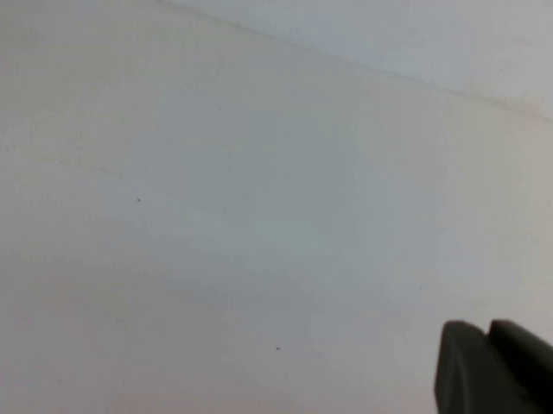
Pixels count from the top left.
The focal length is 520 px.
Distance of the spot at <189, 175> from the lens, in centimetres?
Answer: 35.6 cm.
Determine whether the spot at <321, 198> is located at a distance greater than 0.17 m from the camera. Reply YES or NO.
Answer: YES
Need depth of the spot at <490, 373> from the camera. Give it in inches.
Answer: Close to 3.6 in.
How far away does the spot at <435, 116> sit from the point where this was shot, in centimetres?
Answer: The spot at <435, 116> sits about 56.9 cm away.
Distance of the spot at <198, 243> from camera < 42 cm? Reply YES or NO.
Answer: YES
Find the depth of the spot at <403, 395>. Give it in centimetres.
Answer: The spot at <403, 395> sits about 29.2 cm away.
